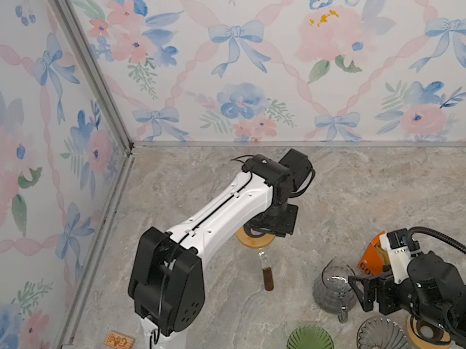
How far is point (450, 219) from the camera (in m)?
1.070
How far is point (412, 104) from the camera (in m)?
1.178
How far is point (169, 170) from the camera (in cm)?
117.7
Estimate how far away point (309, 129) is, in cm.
125.4
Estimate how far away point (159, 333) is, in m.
0.540
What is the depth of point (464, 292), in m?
0.576
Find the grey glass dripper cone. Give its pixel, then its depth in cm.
(382, 342), 82.0 cm
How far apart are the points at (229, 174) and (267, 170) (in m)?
0.549
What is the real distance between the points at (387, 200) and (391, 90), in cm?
33.1
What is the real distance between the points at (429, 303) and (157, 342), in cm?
41.5
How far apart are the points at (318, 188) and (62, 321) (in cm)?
74.8
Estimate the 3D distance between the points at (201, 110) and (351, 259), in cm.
64.4
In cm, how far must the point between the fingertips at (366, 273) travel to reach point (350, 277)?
5.4
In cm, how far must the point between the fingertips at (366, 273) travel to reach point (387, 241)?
11.7
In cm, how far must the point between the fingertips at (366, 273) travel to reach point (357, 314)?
17.3
